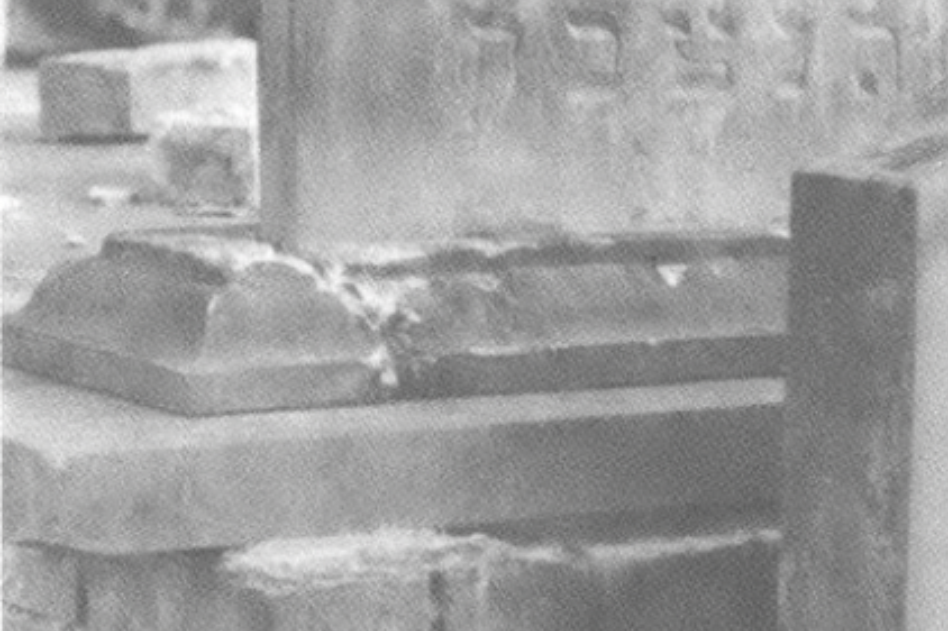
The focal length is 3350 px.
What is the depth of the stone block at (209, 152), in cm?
625.4
